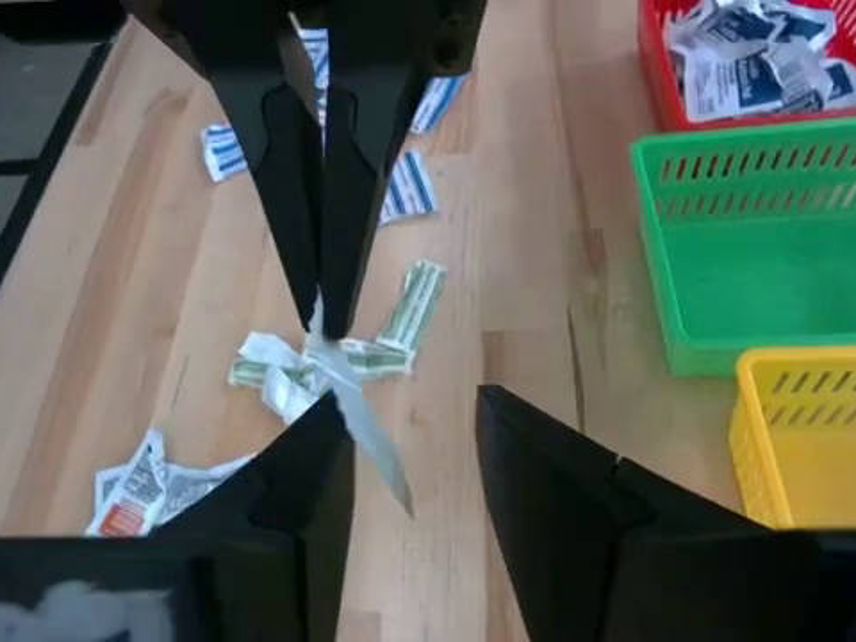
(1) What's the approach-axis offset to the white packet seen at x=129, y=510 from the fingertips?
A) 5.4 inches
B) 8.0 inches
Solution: A
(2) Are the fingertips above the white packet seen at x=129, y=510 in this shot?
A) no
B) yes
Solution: B
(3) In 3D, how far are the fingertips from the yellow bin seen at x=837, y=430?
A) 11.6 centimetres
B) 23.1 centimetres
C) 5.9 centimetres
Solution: B
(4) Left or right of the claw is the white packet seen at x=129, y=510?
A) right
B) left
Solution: B
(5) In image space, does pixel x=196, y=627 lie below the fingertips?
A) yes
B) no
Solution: A
